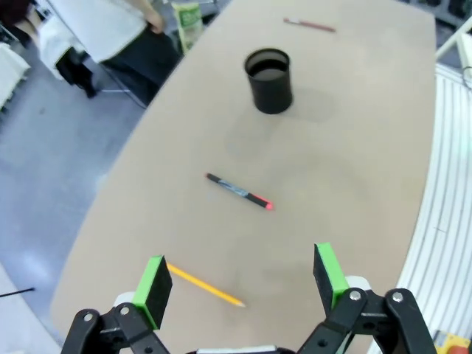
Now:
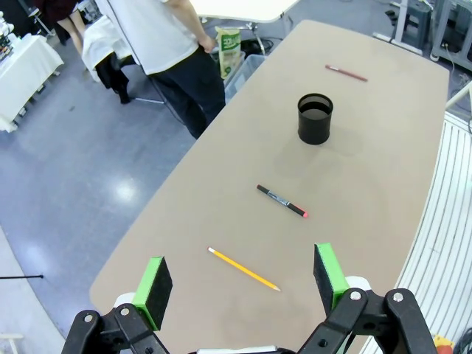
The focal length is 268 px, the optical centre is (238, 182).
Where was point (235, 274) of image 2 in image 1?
[189, 289]
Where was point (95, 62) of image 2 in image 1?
[54, 60]
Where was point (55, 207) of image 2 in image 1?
[35, 215]
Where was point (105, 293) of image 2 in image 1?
[61, 315]
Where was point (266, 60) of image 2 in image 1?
[214, 23]
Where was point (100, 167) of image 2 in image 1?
[73, 167]
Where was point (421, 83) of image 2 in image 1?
[403, 29]
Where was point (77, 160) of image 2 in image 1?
[51, 163]
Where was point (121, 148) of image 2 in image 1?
[91, 144]
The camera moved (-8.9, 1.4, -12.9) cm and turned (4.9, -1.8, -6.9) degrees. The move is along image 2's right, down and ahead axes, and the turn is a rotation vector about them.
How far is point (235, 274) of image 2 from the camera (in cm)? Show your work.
Same point in image 1: (189, 289)
Lens distortion: too large to triangulate
Depth by eye ~ 54.4 cm
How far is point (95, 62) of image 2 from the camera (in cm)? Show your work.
Same point in image 1: (54, 60)
Lens distortion: too large to triangulate
Depth by eye ~ 182.0 cm
